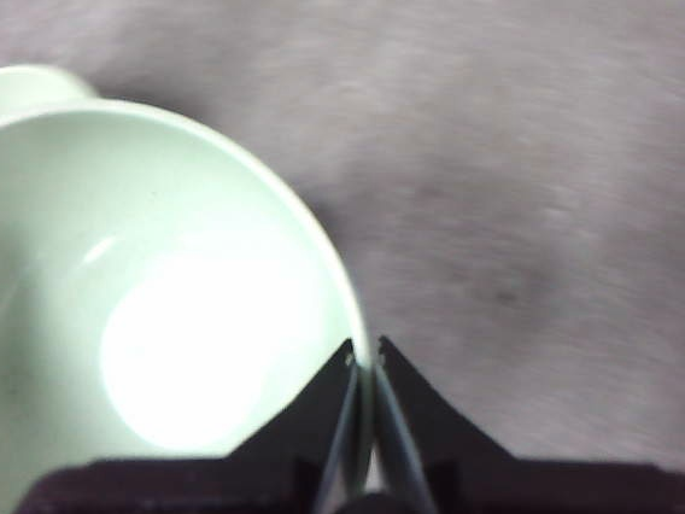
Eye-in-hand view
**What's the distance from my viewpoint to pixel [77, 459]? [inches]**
About 6.9 inches.

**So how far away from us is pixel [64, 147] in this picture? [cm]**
The depth is 15.7 centimeters.

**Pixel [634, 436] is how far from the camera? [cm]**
I'd say 22.8 centimeters.

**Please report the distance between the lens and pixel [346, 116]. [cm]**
It's roughly 29.9 centimeters from the lens.

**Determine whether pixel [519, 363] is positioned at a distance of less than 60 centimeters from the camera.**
Yes

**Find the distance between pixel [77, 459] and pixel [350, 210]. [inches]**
The distance is about 6.5 inches.

